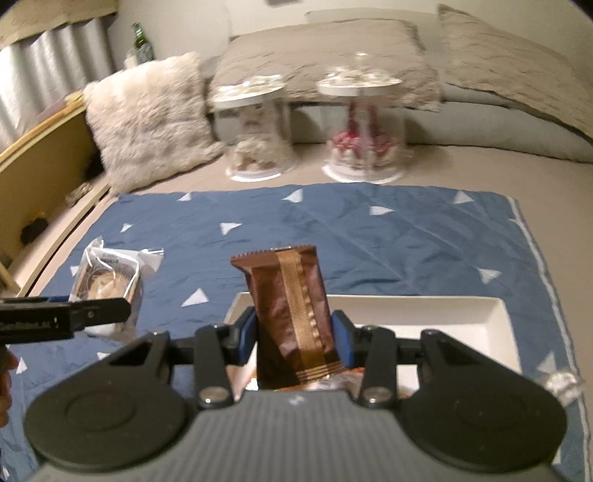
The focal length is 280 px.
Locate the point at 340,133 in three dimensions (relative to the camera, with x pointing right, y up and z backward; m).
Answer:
(0.105, 0.287, -0.615)

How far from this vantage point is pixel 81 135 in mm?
759

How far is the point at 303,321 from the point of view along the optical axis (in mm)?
129

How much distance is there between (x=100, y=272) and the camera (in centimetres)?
18.0

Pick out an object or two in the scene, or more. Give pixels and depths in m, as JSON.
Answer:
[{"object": "pastry packet", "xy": [105, 281], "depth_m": 0.177}, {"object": "brown snack bar wrapper", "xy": [291, 307], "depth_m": 0.130}, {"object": "white tray", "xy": [482, 316], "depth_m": 0.280}]

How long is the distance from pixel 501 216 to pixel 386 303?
327mm

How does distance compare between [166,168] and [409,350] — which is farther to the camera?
[166,168]

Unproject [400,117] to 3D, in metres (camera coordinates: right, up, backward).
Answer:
(0.230, 0.301, -0.530)

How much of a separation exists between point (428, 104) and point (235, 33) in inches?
32.01

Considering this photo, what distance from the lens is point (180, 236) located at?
51.0cm

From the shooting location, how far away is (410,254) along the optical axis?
39.3 centimetres

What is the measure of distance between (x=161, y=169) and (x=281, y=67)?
0.453 m

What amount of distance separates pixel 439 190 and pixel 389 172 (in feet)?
0.456

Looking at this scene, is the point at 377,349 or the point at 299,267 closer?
the point at 377,349

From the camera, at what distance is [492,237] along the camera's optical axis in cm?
38.4

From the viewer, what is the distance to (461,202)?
450 mm

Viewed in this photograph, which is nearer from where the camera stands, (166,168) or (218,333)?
(218,333)

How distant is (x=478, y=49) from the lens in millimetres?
544
